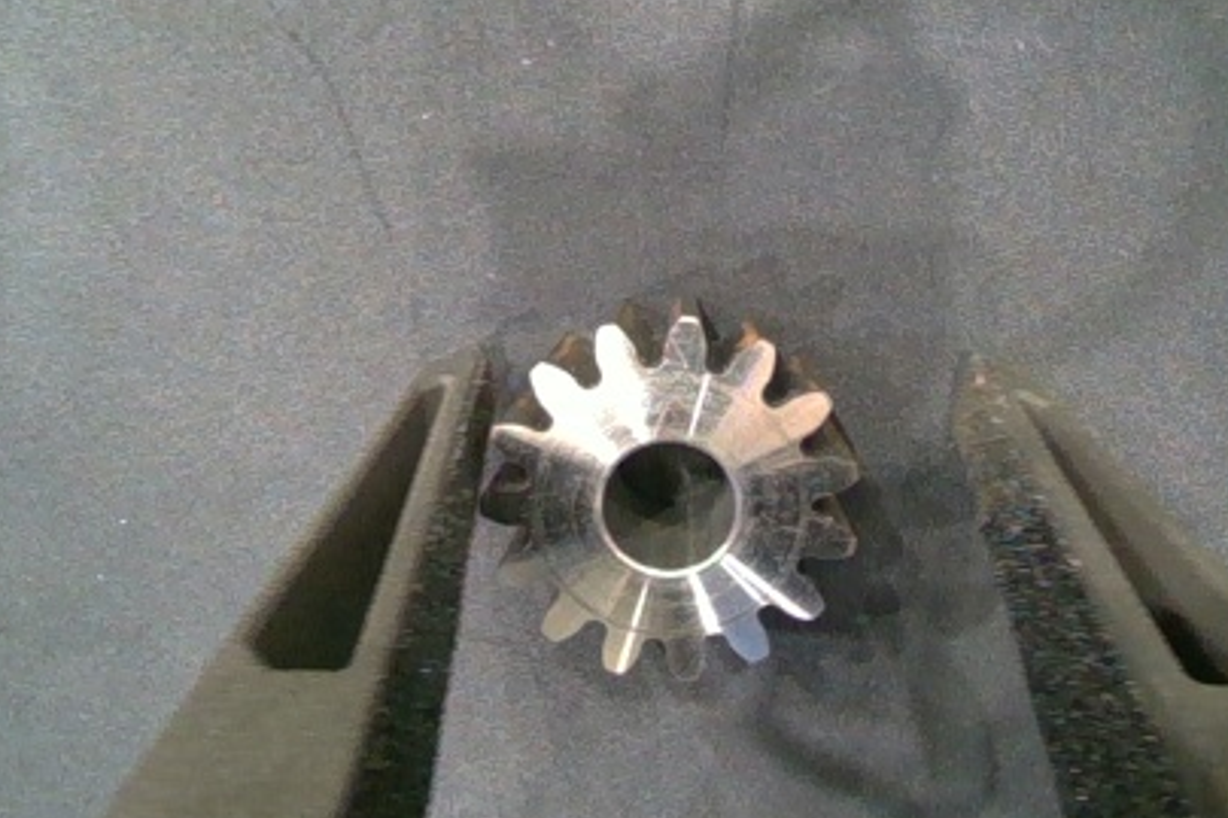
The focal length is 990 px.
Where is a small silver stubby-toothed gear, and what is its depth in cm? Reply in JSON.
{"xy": [624, 524], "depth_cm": 11.5}
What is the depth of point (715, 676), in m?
0.142
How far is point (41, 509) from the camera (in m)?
0.140
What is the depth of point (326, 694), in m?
0.074
